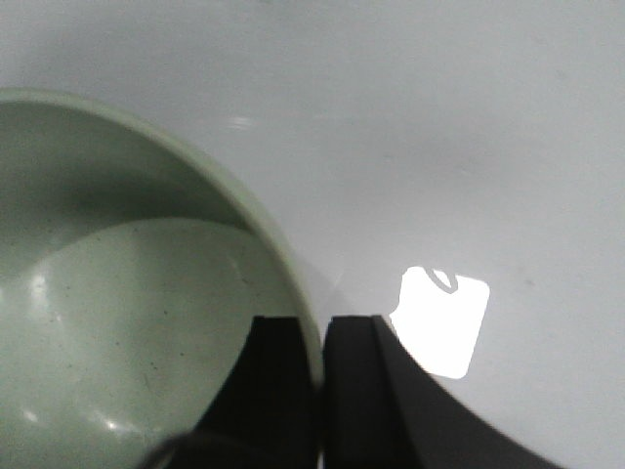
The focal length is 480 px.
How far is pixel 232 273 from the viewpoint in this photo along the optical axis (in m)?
0.17

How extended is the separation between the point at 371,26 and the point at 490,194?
0.08 metres

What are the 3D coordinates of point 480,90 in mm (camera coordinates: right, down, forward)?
(65, -50, 184)

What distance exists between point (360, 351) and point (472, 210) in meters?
0.11

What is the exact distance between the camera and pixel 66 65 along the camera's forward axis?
0.20m

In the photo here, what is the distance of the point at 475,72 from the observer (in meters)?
0.18

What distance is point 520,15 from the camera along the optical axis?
178 millimetres

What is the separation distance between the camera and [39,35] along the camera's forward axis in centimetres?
19.5

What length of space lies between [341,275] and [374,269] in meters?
0.01

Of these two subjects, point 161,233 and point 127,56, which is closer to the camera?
point 161,233

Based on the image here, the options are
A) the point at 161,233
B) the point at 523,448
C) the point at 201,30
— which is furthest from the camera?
the point at 201,30

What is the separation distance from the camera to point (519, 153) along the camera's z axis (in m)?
0.19

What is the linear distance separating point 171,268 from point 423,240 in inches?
3.88

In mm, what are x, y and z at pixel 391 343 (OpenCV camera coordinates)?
(17, 25, 101)

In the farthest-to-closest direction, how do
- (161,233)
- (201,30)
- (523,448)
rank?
(201,30)
(161,233)
(523,448)

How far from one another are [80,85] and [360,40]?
0.374 feet

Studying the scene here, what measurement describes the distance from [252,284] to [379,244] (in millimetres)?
58

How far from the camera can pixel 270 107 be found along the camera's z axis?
0.19 m

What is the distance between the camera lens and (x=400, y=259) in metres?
0.20

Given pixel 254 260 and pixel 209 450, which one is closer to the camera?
pixel 209 450

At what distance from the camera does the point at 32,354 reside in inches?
6.23

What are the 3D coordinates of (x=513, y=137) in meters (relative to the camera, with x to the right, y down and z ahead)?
(0.078, -0.033, 0.186)

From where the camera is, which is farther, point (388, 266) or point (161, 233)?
point (388, 266)
